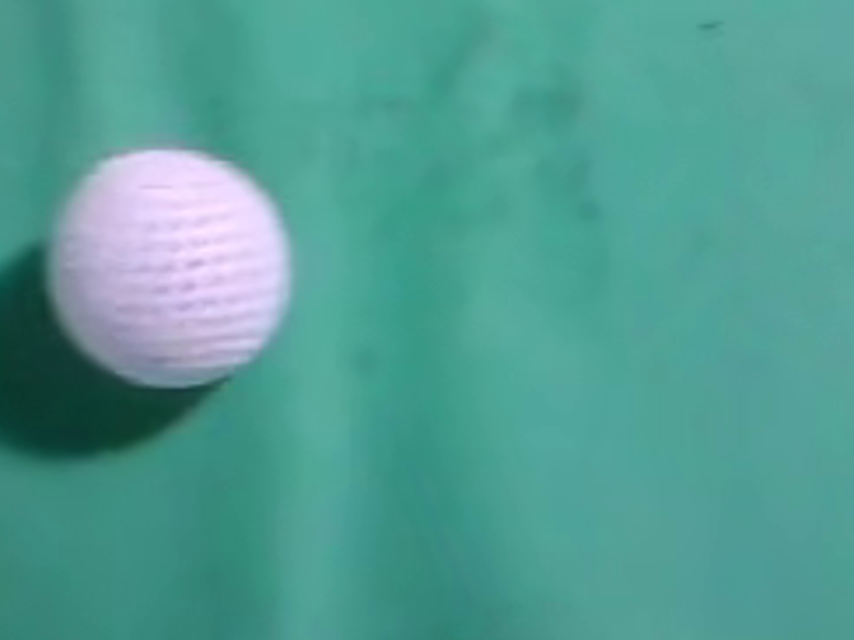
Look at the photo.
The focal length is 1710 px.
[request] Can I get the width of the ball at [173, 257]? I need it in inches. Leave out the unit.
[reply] 1.5
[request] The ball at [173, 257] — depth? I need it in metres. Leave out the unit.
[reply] 0.270
